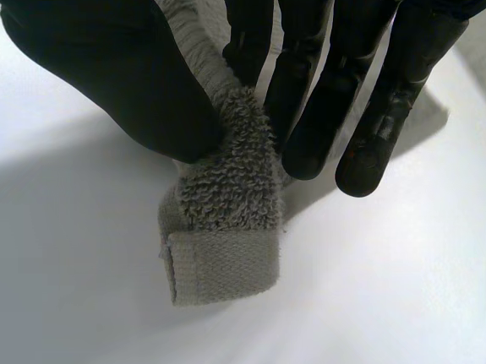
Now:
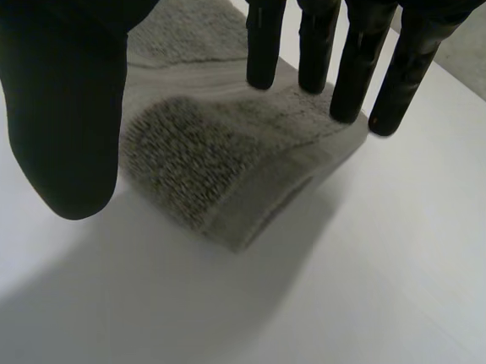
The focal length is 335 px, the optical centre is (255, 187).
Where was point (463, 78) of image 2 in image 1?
out of view
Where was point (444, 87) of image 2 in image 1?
out of view
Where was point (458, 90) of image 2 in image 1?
out of view
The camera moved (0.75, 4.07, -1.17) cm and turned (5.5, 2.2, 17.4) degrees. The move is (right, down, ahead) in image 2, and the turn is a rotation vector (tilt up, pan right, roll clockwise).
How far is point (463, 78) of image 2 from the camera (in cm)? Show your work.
Same point in image 1: out of view, so can't triangulate
Depth ≈ 58.1 cm
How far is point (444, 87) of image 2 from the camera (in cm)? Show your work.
Same point in image 1: out of view, so can't triangulate
Depth ≈ 51.9 cm
